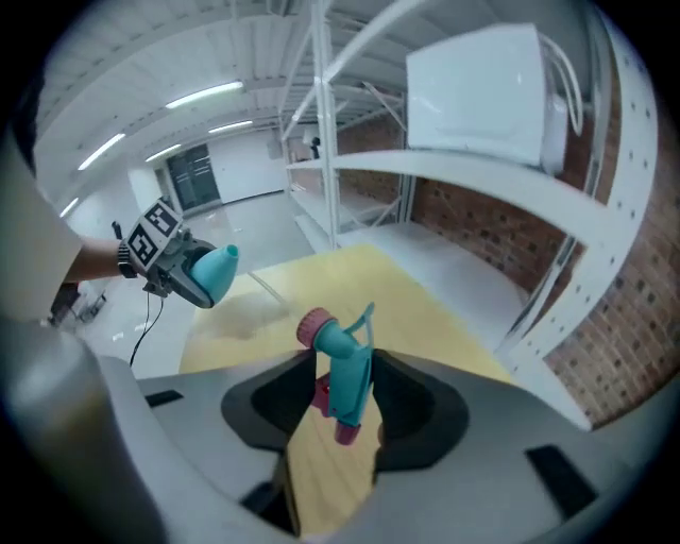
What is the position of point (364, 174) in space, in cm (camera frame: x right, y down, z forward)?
(22.6, -106.6, 157.6)

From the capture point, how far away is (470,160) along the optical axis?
198 millimetres

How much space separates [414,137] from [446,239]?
0.777 meters

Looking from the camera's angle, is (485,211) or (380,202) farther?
(380,202)

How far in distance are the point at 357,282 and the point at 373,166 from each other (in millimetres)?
364

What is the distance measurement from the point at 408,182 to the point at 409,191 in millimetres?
68

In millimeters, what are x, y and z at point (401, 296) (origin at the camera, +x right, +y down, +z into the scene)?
(138, 59, 374)

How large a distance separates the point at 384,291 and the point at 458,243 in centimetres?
82.7

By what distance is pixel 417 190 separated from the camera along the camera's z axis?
3.453 ft

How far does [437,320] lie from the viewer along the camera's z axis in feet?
1.029

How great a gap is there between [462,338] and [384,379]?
297mm

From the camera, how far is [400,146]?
1019 mm

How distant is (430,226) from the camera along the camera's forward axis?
1.047 metres

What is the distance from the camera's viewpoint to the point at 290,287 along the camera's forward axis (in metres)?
0.420

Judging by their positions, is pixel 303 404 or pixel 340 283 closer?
pixel 303 404

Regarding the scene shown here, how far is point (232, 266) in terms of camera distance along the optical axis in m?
0.226

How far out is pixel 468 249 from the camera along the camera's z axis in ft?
2.719

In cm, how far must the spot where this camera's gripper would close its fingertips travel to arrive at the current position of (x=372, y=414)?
18.7

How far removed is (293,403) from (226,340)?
1.056ft

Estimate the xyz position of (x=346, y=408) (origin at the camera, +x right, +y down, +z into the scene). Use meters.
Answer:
(0.002, 0.090, 0.087)

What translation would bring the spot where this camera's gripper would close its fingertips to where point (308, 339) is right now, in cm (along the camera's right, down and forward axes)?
(-1.7, -0.7, -0.3)

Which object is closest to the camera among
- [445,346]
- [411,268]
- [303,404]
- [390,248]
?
[303,404]

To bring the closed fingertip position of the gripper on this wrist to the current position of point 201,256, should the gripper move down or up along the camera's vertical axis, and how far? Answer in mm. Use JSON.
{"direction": "up", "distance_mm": 85}

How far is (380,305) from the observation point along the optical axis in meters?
0.359

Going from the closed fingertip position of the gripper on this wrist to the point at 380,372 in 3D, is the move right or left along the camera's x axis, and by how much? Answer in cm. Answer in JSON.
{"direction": "right", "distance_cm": 2.9}

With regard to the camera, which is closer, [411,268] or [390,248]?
[411,268]

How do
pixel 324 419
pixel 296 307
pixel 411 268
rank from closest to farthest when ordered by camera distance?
pixel 324 419 → pixel 296 307 → pixel 411 268
